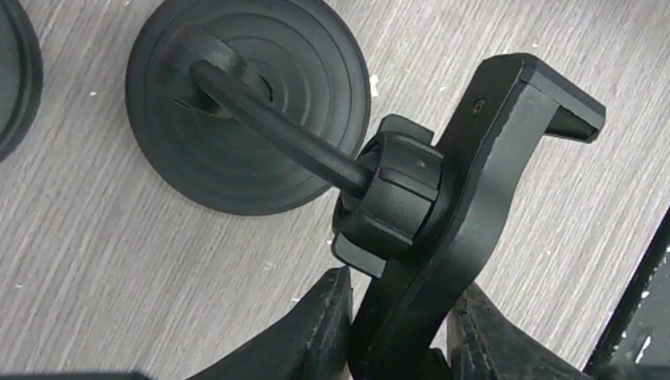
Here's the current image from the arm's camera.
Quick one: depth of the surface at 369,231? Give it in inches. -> 4.6
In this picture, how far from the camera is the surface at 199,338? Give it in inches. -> 11.7
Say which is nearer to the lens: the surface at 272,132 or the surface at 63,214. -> surface at 272,132
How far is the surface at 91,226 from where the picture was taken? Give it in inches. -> 11.3
